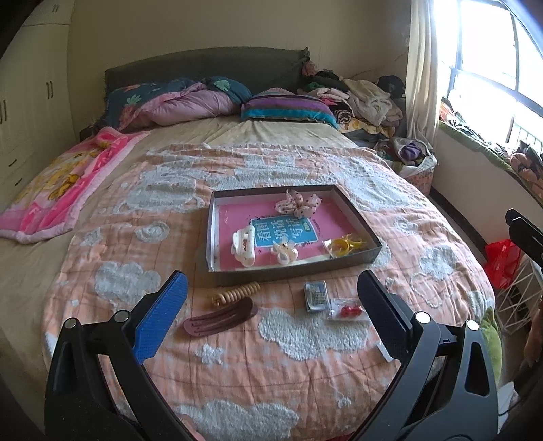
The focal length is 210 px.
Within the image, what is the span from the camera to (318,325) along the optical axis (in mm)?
267

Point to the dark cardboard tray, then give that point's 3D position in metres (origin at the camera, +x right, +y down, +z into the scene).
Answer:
[368,253], at (0.172, 0.065, 0.334)

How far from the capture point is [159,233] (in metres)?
0.384

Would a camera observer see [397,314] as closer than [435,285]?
Yes

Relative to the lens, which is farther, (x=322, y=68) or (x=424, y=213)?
(x=322, y=68)

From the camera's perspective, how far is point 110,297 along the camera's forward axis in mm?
253

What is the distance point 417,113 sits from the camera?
4.513 ft

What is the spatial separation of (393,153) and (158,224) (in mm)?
1656

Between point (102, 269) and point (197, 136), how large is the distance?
0.807 metres

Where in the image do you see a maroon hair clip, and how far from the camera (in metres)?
(221,321), 0.259 metres

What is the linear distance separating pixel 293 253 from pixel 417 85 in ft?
6.488

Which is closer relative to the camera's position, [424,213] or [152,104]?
[424,213]

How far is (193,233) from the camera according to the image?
15.50 inches

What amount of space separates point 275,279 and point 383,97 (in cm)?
196.8

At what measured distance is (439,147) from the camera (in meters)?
1.330

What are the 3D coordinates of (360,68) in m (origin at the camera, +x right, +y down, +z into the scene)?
(1.025, -1.678, 1.778)

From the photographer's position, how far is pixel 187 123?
1160 mm

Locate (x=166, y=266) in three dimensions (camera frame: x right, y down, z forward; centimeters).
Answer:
(-18.1, 8.8, 32.5)

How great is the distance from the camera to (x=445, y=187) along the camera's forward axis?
4.448ft
